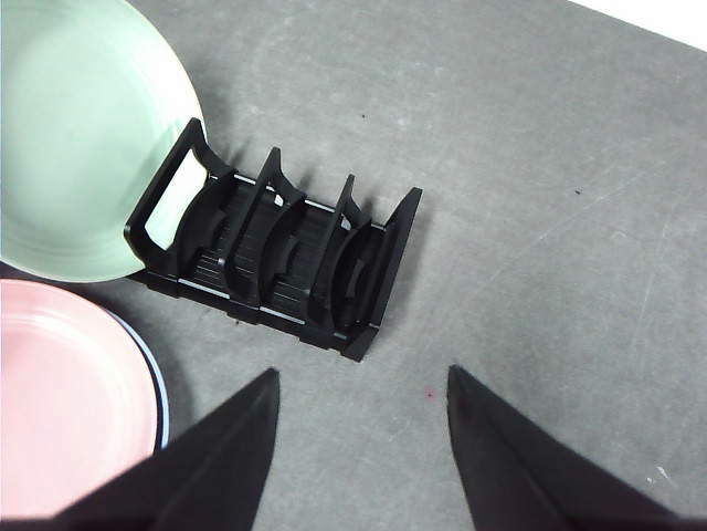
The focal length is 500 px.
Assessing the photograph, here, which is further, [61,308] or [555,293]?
[555,293]

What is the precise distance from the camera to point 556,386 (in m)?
0.40

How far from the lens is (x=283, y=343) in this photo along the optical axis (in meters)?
0.38

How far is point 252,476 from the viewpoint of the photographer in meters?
0.10

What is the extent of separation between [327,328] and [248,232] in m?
0.10

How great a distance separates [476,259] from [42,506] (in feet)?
1.19

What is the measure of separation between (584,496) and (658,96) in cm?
64.0

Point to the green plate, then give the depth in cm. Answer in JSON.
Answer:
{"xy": [77, 123], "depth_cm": 35.1}

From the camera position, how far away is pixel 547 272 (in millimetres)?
450

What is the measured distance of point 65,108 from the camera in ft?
1.12

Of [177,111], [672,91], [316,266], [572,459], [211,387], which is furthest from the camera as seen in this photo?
[672,91]

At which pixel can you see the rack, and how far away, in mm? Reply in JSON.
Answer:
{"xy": [282, 260], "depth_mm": 396}

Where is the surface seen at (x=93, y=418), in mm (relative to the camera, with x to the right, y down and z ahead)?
(-178, 102, 331)

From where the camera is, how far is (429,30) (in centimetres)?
56.2

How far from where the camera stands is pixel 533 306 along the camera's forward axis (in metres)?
0.43

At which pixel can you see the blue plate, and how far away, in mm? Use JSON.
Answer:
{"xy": [158, 387], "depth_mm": 332}

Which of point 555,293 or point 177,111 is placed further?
point 555,293

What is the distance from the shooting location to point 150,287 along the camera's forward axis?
37.9cm

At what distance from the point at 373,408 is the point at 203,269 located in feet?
0.56

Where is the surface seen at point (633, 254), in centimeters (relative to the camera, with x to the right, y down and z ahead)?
(25.7, -0.8, 47.4)

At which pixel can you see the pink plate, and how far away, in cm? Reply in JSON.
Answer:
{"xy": [55, 399], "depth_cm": 33.1}
